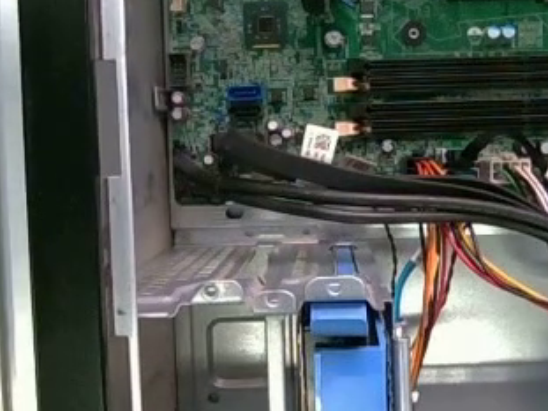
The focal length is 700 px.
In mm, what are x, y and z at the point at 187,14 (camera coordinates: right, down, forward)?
(-42, -92, 336)

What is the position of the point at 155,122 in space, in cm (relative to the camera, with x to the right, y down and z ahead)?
(-5.4, -3.8, 32.3)

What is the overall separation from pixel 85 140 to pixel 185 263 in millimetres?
116

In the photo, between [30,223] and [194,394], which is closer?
[30,223]

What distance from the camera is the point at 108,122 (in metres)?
0.192

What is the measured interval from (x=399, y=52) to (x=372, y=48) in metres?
0.013

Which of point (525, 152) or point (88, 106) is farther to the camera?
point (525, 152)

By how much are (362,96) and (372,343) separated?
15.7 centimetres

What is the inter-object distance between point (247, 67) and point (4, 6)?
13.4 centimetres

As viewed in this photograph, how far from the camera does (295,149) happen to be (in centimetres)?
33.6

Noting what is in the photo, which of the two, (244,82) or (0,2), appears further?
(0,2)

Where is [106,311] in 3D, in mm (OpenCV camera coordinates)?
(-45, 29, 194)

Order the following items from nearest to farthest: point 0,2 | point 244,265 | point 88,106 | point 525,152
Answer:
point 88,106, point 244,265, point 525,152, point 0,2

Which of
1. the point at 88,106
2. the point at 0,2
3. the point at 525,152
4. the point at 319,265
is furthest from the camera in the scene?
the point at 0,2

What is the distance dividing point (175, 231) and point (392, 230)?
0.350ft

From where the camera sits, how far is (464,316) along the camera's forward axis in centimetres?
35.6

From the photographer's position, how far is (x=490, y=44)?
12.80 inches

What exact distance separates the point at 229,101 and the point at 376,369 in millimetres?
170

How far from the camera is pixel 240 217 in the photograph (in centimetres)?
35.0

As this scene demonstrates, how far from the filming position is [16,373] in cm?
37.7

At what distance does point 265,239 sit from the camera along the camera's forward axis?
0.346 meters

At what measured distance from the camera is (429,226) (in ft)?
0.920

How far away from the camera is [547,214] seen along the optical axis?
0.275 meters
